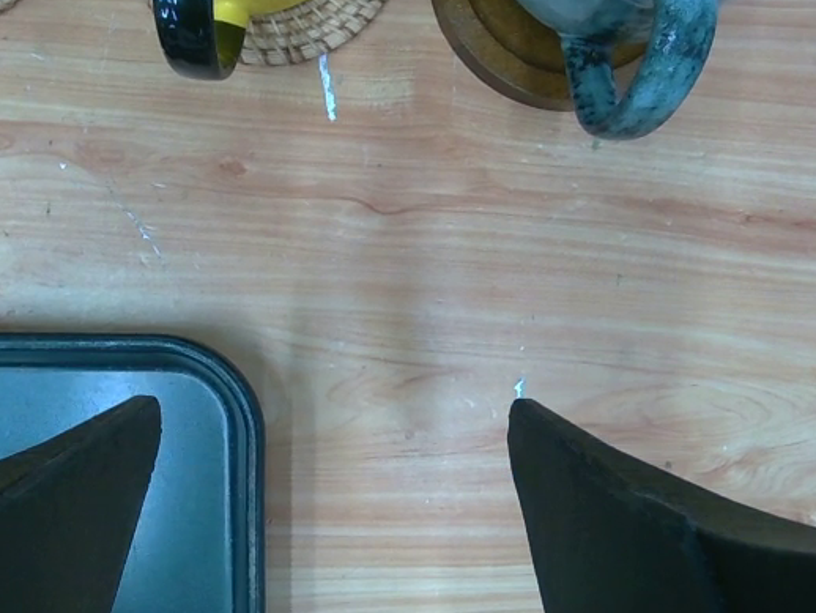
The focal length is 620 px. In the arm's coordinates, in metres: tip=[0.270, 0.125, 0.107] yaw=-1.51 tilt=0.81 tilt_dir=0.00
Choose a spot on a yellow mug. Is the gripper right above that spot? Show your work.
Yellow mug: at (207, 0)
Going straight down, the gripper lands at: (326, 370)
Offset right in the picture ≈ -0.031 m
Offset up in the picture ≈ 0.101 m
Picture right, in the arm's axes = (cos(yaw), sin(yaw)) = (cos(-1.51), sin(-1.51)) = (0.061, -0.998)
Picture up, in the arm's axes = (-sin(yaw), cos(yaw)) = (0.998, 0.061)
Move = offset right × picture right + offset up × picture up = -0.031 × (0.061, -0.998) + 0.101 × (0.998, 0.061) = (0.099, 0.037) m
Goal = tip + move = (0.270, 0.125) + (0.099, 0.037) = (0.369, 0.162) m
Length of the move = √(0.099² + 0.037²) = 0.106 m
Lined up (within 0.02 m)? 0.106 ≥ 0.02, so no
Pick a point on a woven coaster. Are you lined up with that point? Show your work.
Woven coaster: at (293, 35)
Going straight down, the gripper lands at: (326, 370)
Offset right in the picture ≈ -0.012 m
Offset up in the picture ≈ 0.125 m
Picture right, in the arm's axes = (cos(yaw), sin(yaw)) = (cos(-1.51), sin(-1.51)) = (0.061, -0.998)
Picture up, in the arm's axes = (-sin(yaw), cos(yaw)) = (0.998, 0.061)
Move = offset right × picture right + offset up × picture up = -0.012 × (0.061, -0.998) + 0.125 × (0.998, 0.061) = (0.124, 0.020) m
Goal = tip + move = (0.270, 0.125) + (0.124, 0.020) = (0.394, 0.145) m
Length of the move = √(0.124² + 0.020²) = 0.126 m
Lined up (within 0.02 m)? 0.126 ≥ 0.02, so no
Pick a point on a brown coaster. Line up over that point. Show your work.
Brown coaster: at (511, 51)
Going straight down, the gripper lands at: (326, 370)
Offset right in the picture ≈ 0.067 m
Offset up in the picture ≈ 0.120 m
Picture right, in the arm's axes = (cos(yaw), sin(yaw)) = (cos(-1.51), sin(-1.51)) = (0.061, -0.998)
Picture up, in the arm's axes = (-sin(yaw), cos(yaw)) = (0.998, 0.061)
Move = offset right × picture right + offset up × picture up = 0.067 × (0.061, -0.998) + 0.120 × (0.998, 0.061) = (0.124, -0.060) m
Goal = tip + move = (0.270, 0.125) + (0.124, -0.060) = (0.394, 0.065) m
Length of the move = √(0.124² + (-0.060)²) = 0.138 m
Lined up to begin with (within 0.02 m)? 0.138 ≥ 0.02, so no
